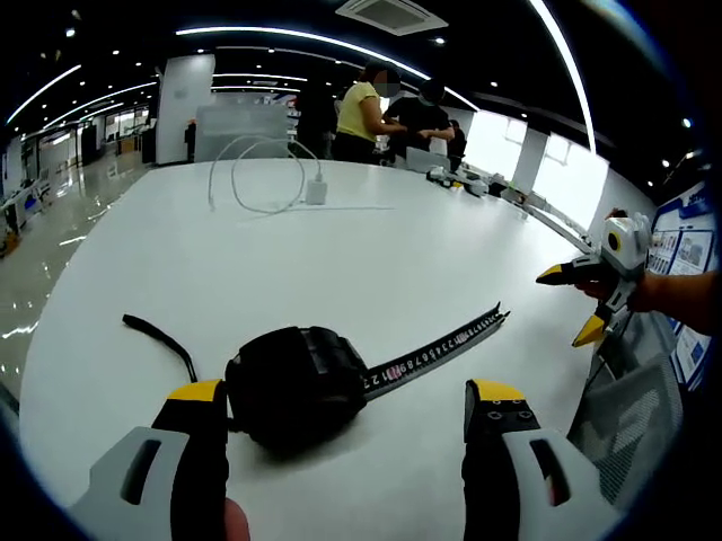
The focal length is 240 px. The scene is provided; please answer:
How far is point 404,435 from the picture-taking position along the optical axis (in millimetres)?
159

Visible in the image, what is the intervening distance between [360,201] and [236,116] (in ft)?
2.636

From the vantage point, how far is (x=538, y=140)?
366.3 cm

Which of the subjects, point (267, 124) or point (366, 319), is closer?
point (366, 319)

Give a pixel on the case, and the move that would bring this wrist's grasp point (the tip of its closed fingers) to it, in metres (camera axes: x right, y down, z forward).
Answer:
(296, 384), offset (-0.031, -0.005, -0.015)

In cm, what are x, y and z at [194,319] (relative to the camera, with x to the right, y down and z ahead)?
(-16.8, 5.0, 20.6)

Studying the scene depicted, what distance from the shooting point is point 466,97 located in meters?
4.375

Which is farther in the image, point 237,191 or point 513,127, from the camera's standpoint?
point 513,127

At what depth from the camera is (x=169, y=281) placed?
23.7 centimetres

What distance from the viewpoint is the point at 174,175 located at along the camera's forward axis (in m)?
0.594

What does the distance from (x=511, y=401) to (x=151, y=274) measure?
38.2cm

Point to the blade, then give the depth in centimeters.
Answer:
(440,348), 23.0 centimeters

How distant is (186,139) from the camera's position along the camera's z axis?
9.618 feet

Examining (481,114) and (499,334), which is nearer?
(499,334)

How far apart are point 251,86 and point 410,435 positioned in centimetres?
663.5

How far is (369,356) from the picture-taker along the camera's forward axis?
0.223 m

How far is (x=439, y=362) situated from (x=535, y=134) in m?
6.368

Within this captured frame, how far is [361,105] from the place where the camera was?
1264 millimetres

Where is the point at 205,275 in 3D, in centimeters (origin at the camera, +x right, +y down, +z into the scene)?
(-19.1, 0.5, 26.3)
